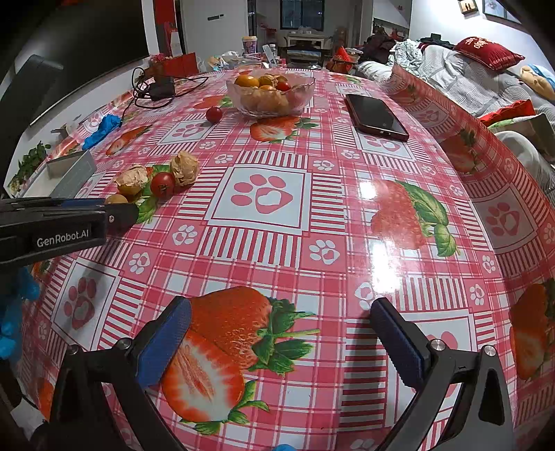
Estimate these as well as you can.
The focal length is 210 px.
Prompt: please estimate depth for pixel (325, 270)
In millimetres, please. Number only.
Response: 125

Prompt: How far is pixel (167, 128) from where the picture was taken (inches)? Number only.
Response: 10.0

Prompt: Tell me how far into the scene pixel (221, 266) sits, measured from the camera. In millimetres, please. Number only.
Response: 126

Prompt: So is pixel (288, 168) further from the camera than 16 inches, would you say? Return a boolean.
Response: False

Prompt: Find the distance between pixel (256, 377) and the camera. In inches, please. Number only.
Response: 3.5

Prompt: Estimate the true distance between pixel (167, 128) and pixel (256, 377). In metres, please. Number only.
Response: 0.322

